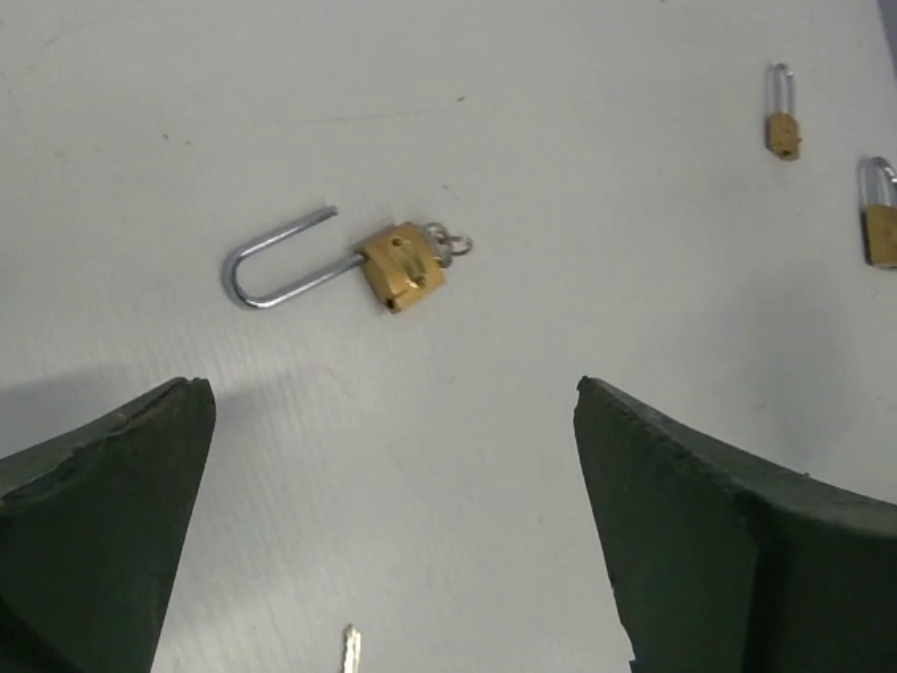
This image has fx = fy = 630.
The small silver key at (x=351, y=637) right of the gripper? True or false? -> false
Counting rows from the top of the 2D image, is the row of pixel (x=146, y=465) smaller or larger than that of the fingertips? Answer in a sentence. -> The row number is larger for pixel (x=146, y=465).
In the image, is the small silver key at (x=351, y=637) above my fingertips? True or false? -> False.
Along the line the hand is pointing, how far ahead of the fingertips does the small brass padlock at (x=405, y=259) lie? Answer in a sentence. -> Depth-wise, along the approach, the small brass padlock at (x=405, y=259) lies in front of the fingers by 3.6 inches.
